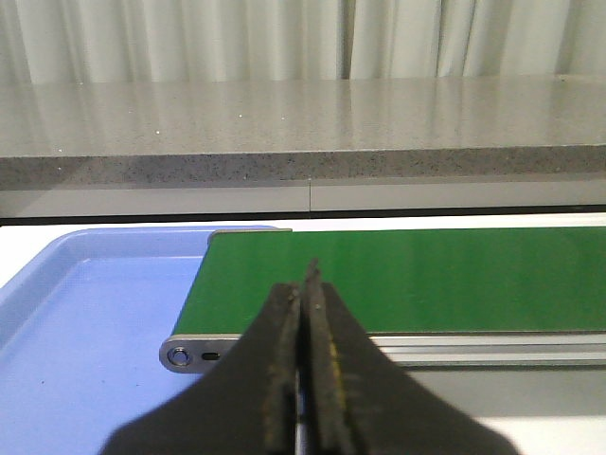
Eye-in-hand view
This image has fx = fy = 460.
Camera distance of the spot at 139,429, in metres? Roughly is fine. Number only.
0.06

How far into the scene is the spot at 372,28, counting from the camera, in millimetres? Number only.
1101

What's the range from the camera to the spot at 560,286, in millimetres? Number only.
347

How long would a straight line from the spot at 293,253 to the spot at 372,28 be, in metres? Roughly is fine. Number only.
0.85

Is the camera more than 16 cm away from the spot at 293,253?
Yep

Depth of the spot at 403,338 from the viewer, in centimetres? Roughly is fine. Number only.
30

